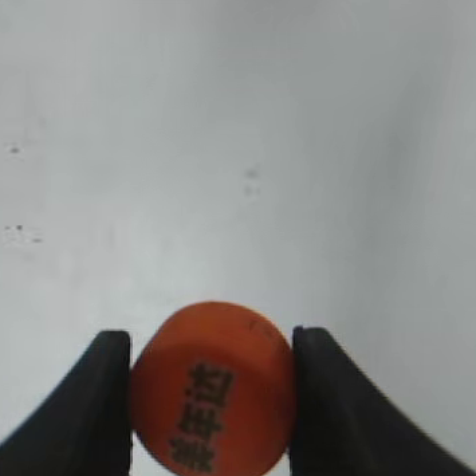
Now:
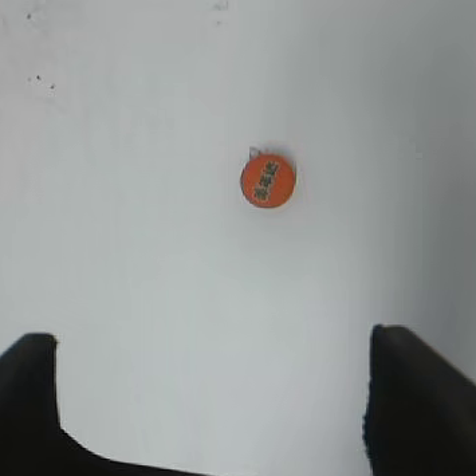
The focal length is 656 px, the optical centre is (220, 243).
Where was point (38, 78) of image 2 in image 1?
[18, 228]
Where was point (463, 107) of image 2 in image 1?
out of view
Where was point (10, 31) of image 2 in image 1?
out of view
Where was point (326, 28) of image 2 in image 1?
[373, 217]
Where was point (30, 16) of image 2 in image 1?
[14, 151]
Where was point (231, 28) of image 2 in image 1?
[264, 201]
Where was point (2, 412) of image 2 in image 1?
on the gripper
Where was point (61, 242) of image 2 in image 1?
hidden
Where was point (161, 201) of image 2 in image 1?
hidden
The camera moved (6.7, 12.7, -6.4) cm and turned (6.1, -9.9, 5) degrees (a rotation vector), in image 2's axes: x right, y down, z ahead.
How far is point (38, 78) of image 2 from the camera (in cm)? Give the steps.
Same point in image 1: (18, 228)
Lens distortion: small
Corrected for the turn = (18, 228) rotated by (-6.1, 9.9, -5) degrees = (139, 310)
Parallax in y = 310 - 78 = 232 px
Pixels from centre = 310 - 243 = 67 px
Depth = (focal length * move down - pixels from centre * move ahead) / parallax = (656 * 12.7 - 67 * (-6.4)) / 232 = (8331.2 - (-428.8)) / 232 = 8760 / 232 = 37.8 cm
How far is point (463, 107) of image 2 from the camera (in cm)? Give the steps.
Same point in image 1: out of view, so can't triangulate
Estimated depth: about 34.8 cm
